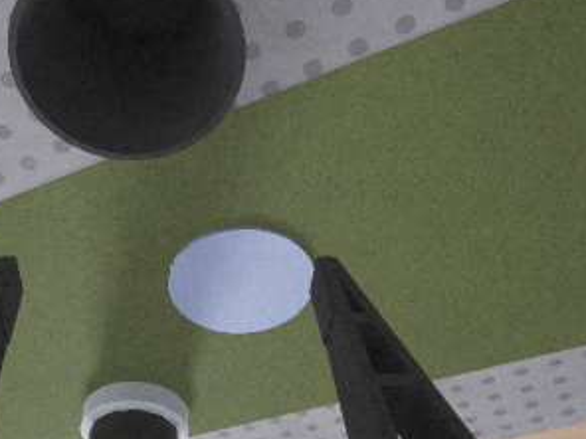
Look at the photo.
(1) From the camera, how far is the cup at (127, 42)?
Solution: Around 267 millimeters
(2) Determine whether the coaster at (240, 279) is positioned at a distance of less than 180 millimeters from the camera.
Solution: Nope
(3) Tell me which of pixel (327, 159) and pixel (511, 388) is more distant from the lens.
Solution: Pixel (511, 388)
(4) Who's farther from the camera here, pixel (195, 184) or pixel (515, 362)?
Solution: Pixel (515, 362)
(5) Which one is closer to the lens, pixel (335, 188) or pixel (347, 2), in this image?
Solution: Pixel (347, 2)
